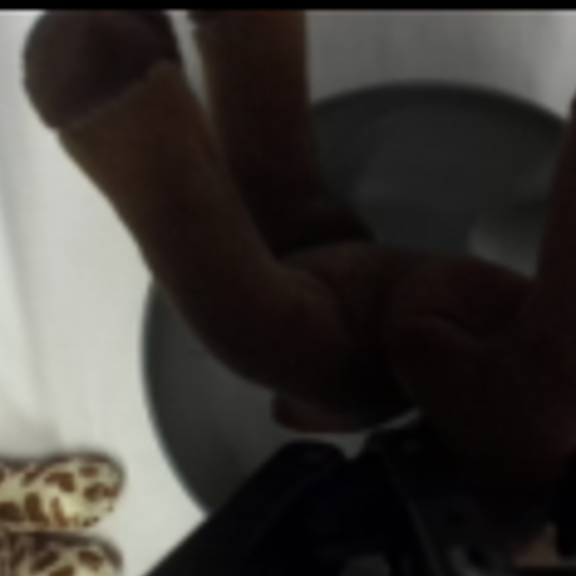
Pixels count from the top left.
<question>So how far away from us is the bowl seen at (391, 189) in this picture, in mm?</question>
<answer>195 millimeters.</answer>
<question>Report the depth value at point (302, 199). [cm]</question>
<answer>14.8 centimeters.</answer>
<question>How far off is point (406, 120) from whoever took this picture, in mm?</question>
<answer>190 millimeters.</answer>
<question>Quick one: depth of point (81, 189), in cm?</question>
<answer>24.1 centimeters.</answer>
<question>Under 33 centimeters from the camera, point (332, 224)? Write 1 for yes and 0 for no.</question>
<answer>1</answer>
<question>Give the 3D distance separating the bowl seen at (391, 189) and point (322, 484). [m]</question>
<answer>0.115 meters.</answer>
